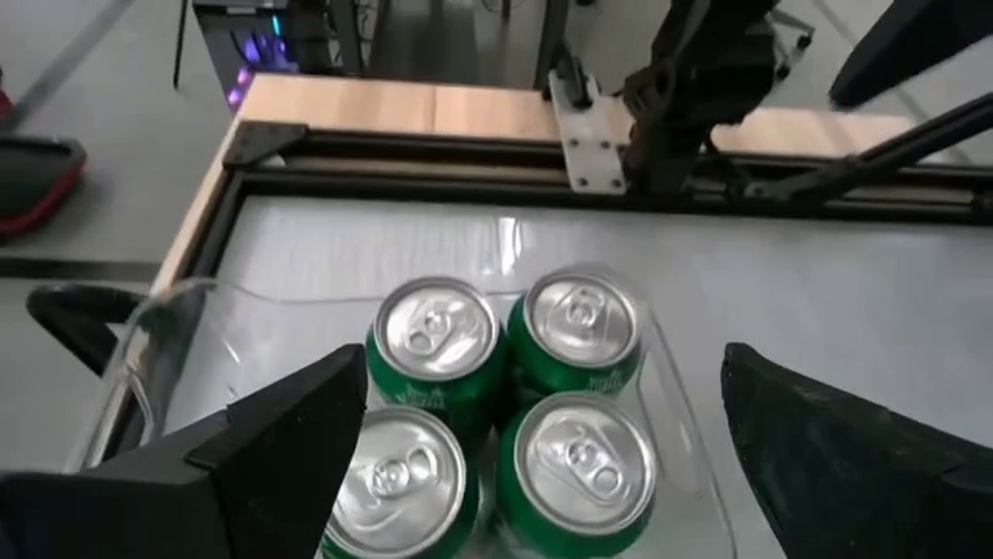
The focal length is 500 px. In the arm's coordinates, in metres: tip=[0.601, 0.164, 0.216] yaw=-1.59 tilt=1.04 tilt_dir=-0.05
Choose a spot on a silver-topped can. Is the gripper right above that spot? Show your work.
Silver-topped can: pixel (436, 343)
Spot straight below the gripper: (516, 501)
Offset right in the image ≈ -0.033 m
Offset up in the image ≈ 0.060 m
Image right, in the arm's axes = (cos(yaw), sin(yaw)) = (cos(-1.59), sin(-1.59)) = (-0.019, -1.000)
Image up, in the arm's axes = (-sin(yaw), cos(yaw)) = (1.000, -0.019)
Move = offset right × image right + offset up × image up = -0.033 × (-0.019, -1.000) + 0.060 × (1.000, -0.019) = (0.061, 0.032) m
Target = tip + move = (0.601, 0.164) + (0.061, 0.032) = (0.662, 0.196) m
Length of the move = √(0.061² + 0.032²) = 0.069 m
Lined up (within 0.02 m)? 0.069 ≥ 0.02, so no
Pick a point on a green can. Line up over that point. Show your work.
Green can: pixel (577, 466)
Spot straight below the gripper: (516, 501)
Offset right in the image ≈ 0.023 m
Offset up in the image ≈ 0.011 m
Image right, in the arm's axes = (cos(yaw), sin(yaw)) = (cos(-1.59), sin(-1.59)) = (-0.019, -1.000)
Image up, in the arm's axes = (-sin(yaw), cos(yaw)) = (1.000, -0.019)
Move = offset right × image right + offset up × image up = 0.023 × (-0.019, -1.000) + 0.011 × (1.000, -0.019) = (0.011, -0.023) m
Target = tip + move = (0.601, 0.164) + (0.011, -0.023) = (0.612, 0.141) m
Length of the move = √(0.011² + (-0.023)²) = 0.025 m
Already lined up (within 0.02 m)? 0.025 ≥ 0.02, so no
